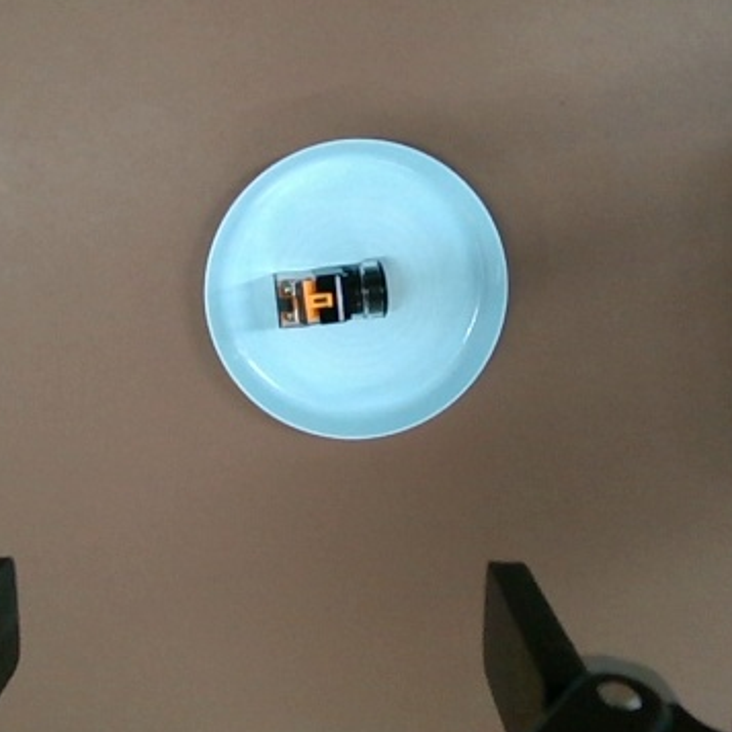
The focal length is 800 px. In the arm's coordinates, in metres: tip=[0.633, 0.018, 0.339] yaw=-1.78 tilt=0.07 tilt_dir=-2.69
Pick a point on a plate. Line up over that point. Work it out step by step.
Plate: at (357, 388)
Spot straight below the gripper: (262, 326)
Error right in the picture ~ 0.060 m
Error up in the picture ~ -0.042 m
Picture right, in the arm's axes = (cos(yaw), sin(yaw)) = (cos(-1.78), sin(-1.78)) = (-0.208, -0.978)
Picture up, in the arm's axes = (-sin(yaw), cos(yaw)) = (0.978, -0.208)
Move = error right * picture right + error up * picture up = 0.060 * (-0.208, -0.978) + (-0.042) * (0.978, -0.208) = (-0.054, -0.050) m
Target = tip + move = (0.633, 0.018) + (-0.054, -0.050) = (0.579, -0.032) m
Length of the move = sqrt((-0.054)**2 + (-0.050)**2) = 0.074 m
Lined up before the move (within 0.02 m)? 0.074 >= 0.02, so no
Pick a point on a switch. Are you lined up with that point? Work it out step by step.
Switch: at (333, 298)
Spot straight below the gripper: (262, 326)
Error right in the picture ~ 0.043 m
Error up in the picture ~ 0.021 m
Picture right, in the arm's axes = (cos(yaw), sin(yaw)) = (cos(-1.78), sin(-1.78)) = (-0.208, -0.978)
Picture up, in the arm's axes = (-sin(yaw), cos(yaw)) = (0.978, -0.208)
Move = error right * picture right + error up * picture up = 0.043 * (-0.208, -0.978) + 0.021 * (0.978, -0.208) = (0.012, -0.046) m
Target = tip + move = (0.633, 0.018) + (0.012, -0.046) = (0.645, -0.028) m
Length of the move = sqrt(0.012**2 + (-0.046)**2) = 0.048 m
Lined up (within 0.02 m)? 0.048 >= 0.02, so no
